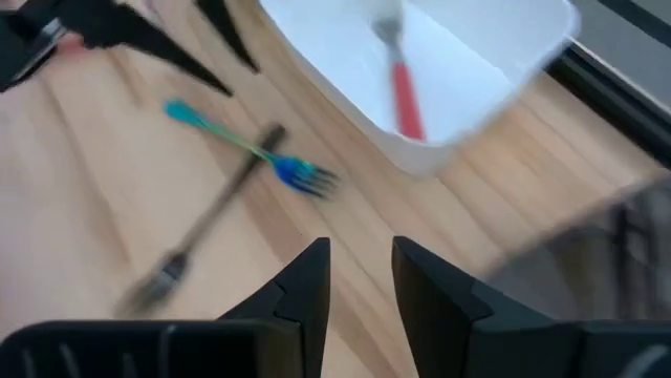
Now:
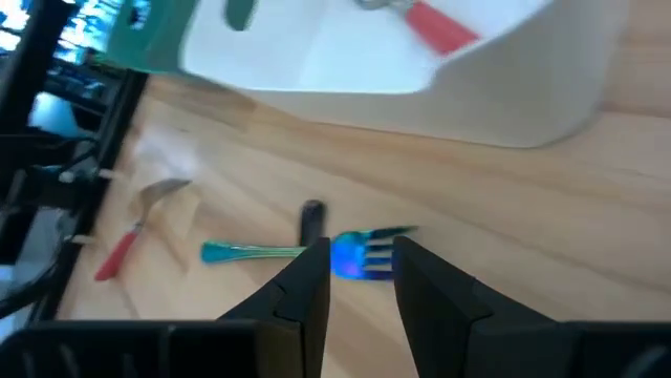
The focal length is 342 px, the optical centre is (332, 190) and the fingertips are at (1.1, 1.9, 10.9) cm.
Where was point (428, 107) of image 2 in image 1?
[380, 135]
